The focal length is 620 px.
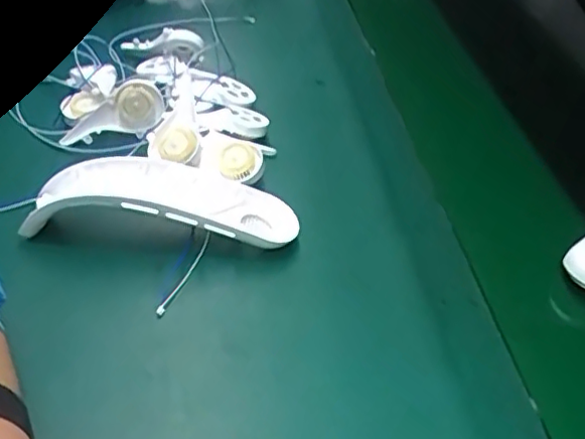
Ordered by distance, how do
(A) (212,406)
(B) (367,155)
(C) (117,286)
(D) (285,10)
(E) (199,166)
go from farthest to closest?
(D) (285,10)
(B) (367,155)
(E) (199,166)
(C) (117,286)
(A) (212,406)

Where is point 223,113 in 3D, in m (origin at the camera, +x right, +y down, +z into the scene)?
(-0.065, -0.100, 0.586)

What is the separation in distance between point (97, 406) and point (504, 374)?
10.01 inches

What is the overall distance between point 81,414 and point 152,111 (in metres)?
0.291

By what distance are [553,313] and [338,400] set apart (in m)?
0.226

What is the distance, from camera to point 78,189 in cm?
47.1

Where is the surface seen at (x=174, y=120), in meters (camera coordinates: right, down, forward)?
(-0.103, -0.087, 0.545)

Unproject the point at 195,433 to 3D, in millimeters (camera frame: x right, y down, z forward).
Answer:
(-56, 124, 360)

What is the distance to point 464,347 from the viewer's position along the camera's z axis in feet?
1.376

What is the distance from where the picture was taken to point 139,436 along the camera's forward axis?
1.166 feet

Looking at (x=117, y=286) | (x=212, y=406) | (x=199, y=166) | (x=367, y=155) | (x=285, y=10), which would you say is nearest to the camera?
(x=212, y=406)

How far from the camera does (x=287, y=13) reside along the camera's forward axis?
87.5cm

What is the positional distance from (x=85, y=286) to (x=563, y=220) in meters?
0.476

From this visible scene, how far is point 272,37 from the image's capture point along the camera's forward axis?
824 millimetres

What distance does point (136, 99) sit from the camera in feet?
1.836

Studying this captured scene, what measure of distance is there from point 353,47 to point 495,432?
1.734 feet

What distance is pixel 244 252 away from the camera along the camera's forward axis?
0.480m

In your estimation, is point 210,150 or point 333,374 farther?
point 210,150

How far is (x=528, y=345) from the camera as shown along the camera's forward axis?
1.798 ft

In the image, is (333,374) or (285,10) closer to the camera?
(333,374)

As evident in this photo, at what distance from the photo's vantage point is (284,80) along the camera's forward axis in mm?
766

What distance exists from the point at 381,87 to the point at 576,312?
316mm

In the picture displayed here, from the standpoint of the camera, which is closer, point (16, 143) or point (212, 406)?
point (212, 406)
